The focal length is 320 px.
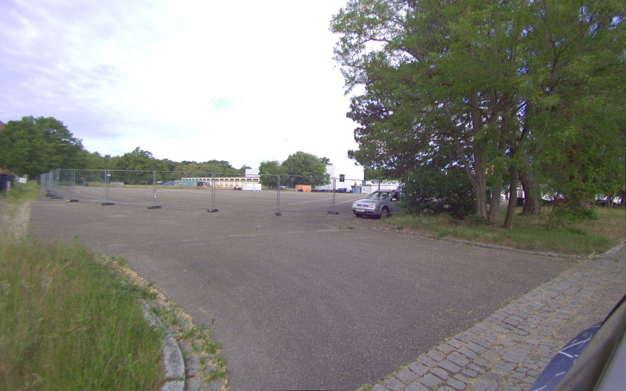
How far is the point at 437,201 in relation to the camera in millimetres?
13832

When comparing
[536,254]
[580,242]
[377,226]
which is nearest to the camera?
[536,254]

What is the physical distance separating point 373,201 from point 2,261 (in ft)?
45.1

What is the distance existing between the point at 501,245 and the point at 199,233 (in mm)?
8618

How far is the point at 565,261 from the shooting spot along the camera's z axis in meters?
7.71

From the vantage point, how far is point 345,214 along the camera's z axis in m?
17.4

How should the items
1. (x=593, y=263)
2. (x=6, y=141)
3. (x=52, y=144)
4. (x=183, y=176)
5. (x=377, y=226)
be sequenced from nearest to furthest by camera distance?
(x=593, y=263), (x=377, y=226), (x=183, y=176), (x=6, y=141), (x=52, y=144)

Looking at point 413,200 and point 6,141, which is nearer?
point 413,200

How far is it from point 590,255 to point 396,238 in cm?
482

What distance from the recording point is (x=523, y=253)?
8271 mm

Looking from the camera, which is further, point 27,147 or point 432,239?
point 27,147

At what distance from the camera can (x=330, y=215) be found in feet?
54.6

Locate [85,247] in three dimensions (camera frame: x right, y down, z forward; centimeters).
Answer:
(-453, 109, 657)

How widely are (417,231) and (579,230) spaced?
18.5 ft

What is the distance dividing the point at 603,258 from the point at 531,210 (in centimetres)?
1140

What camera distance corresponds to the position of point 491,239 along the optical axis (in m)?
9.51

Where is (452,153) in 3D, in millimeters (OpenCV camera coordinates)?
(6977, -1805, 15771)

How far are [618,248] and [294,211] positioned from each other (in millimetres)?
13312

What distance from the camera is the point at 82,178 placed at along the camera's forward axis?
1999 centimetres

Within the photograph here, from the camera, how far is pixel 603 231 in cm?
1248

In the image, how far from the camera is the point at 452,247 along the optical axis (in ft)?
28.7

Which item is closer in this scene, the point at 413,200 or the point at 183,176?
the point at 413,200

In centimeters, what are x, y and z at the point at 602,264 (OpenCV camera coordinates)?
(693, 164, 764)
